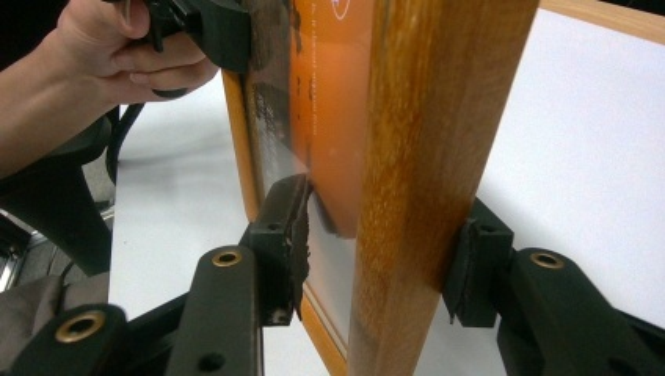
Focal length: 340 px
depth to pixel (x=83, y=18)	177 mm
pixel (x=474, y=163) depth estimate	61 mm
depth reading for pixel (x=532, y=195)	222 mm
camera depth of pixel (x=557, y=119)	265 mm
